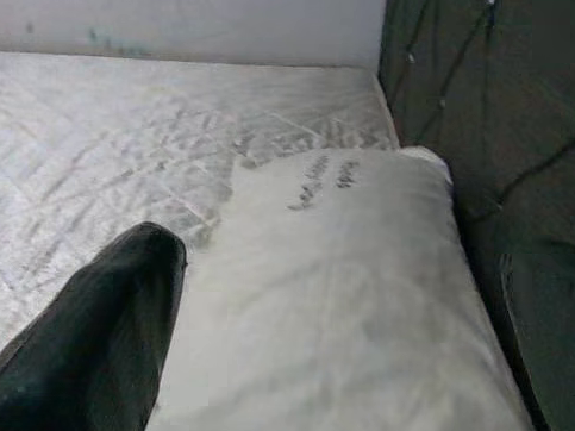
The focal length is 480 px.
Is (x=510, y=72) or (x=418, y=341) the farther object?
(x=510, y=72)

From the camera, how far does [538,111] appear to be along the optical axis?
45.0 centimetres

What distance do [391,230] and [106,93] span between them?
3.266 ft

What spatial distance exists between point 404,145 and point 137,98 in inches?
26.67

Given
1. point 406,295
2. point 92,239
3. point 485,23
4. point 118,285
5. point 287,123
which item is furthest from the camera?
point 287,123

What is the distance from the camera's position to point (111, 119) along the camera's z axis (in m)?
1.130

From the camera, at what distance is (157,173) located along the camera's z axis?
3.073ft

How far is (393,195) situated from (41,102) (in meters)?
0.985

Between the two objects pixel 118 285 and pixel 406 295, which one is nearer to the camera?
pixel 118 285

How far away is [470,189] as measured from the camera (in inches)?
24.07

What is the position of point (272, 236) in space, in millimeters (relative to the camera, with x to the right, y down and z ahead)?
(-16, 23, 523)

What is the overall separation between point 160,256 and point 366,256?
1.290ft

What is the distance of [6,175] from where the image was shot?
0.914 metres

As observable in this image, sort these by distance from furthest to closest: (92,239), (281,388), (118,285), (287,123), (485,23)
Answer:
(287,123) → (92,239) → (485,23) → (281,388) → (118,285)

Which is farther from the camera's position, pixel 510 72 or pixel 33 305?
pixel 33 305

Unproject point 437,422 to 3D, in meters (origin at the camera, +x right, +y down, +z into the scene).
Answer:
(0.104, 0.143, 0.329)

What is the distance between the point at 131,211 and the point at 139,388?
78.7 centimetres

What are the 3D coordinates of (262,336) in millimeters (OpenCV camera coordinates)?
(-21, 103, 411)

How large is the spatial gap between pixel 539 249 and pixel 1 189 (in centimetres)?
95.8

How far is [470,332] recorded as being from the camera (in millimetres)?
416

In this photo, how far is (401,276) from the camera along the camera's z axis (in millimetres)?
449

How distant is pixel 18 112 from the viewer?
115.0cm

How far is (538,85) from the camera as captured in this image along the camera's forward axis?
1.489ft
